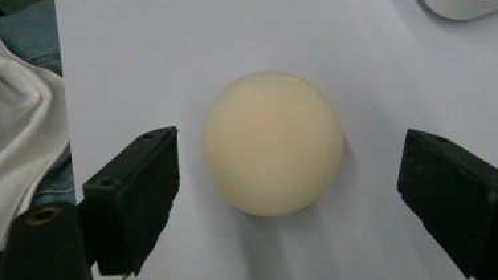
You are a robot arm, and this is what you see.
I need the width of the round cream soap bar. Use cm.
approx. 6.3 centimetres
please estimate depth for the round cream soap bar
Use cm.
approx. 12.1 centimetres
